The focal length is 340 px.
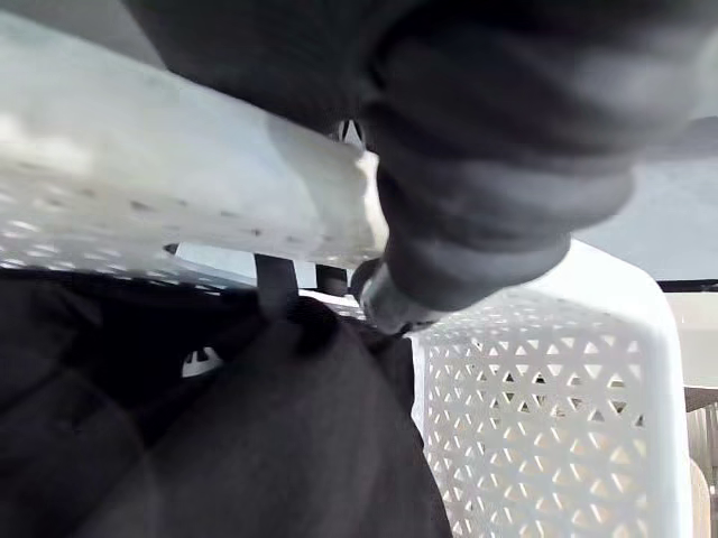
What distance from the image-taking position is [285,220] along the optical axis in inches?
3.42

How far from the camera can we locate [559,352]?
203 mm

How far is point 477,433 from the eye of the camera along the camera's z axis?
0.235m

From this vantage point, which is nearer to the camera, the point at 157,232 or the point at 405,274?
the point at 405,274

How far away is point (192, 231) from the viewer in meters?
0.098

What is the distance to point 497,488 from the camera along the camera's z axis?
223 millimetres

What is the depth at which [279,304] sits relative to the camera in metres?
0.141

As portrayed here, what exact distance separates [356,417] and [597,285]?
0.412 feet

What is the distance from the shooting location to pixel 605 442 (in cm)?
18.8

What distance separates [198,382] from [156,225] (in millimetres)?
88

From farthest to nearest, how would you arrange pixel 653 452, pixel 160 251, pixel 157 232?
pixel 653 452, pixel 160 251, pixel 157 232

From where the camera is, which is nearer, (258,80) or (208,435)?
(258,80)

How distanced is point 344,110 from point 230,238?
0.176 feet

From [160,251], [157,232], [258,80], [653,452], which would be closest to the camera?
[258,80]

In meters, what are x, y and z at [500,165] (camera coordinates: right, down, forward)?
(0.019, -0.017, 0.049)

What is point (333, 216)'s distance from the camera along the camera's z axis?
0.284 feet

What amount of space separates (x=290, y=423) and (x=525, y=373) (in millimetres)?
154

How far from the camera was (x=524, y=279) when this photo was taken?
0.073 m

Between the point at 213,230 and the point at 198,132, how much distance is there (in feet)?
0.098

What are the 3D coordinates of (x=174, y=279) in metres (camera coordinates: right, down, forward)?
(-0.096, 0.000, 0.170)

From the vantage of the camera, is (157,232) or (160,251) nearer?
(157,232)

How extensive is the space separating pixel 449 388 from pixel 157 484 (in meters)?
0.196

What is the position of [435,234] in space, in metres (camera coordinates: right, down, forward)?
(0.013, -0.008, 0.062)
